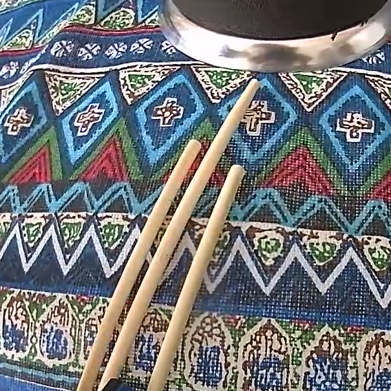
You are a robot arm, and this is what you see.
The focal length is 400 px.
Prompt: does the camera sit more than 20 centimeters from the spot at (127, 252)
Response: No

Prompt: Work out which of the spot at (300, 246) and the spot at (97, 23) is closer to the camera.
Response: The spot at (300, 246) is the nearer one.

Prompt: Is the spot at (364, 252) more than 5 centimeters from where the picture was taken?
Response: Yes

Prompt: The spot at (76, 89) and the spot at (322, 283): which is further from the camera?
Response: Looks like the spot at (76, 89).

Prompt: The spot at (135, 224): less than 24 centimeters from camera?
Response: Yes

